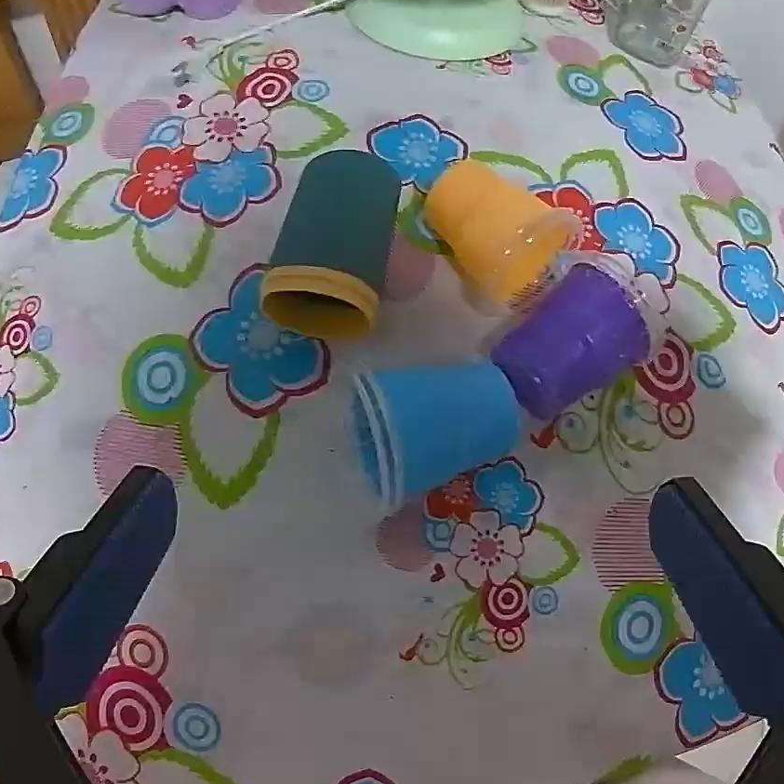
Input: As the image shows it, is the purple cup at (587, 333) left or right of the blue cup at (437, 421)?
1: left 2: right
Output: 2
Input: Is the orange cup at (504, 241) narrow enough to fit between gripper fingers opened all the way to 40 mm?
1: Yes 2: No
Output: 2
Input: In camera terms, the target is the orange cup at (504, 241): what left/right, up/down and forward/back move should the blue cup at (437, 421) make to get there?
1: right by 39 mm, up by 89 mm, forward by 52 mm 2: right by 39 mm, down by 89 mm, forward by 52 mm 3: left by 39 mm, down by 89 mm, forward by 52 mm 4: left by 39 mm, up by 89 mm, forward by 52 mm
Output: 1
